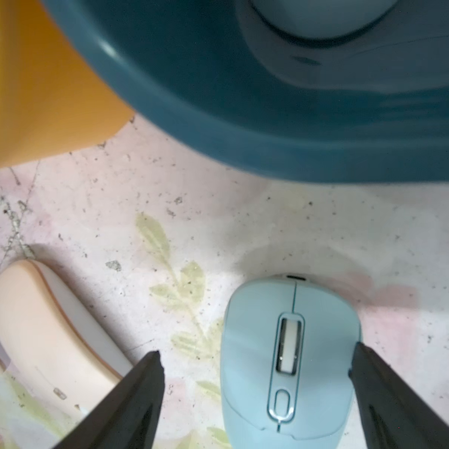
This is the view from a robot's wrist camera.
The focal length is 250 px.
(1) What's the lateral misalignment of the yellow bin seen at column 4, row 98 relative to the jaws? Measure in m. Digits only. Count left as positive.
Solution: 0.047
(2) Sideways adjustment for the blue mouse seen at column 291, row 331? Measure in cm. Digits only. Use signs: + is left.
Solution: -1.3
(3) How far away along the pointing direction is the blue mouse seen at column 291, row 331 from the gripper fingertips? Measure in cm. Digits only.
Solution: 0.8
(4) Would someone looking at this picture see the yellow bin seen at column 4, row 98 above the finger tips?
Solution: yes
